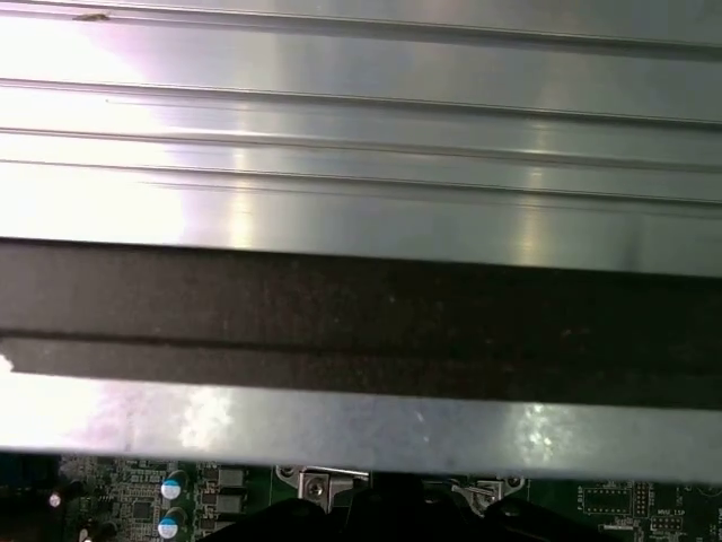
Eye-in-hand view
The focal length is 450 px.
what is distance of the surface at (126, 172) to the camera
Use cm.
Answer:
It's roughly 21.4 centimetres from the lens.
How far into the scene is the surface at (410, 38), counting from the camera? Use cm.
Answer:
Roughly 21.6 centimetres from the viewpoint.
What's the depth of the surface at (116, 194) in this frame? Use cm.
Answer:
It's about 21.4 centimetres away.
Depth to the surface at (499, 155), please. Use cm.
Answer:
Looks like 21.6 centimetres.
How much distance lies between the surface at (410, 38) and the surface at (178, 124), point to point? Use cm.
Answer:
It's about 12.0 centimetres.
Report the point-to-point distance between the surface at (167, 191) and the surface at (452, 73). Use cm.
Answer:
~14.9 centimetres
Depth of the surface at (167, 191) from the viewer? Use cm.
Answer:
Roughly 21.4 centimetres from the viewpoint.
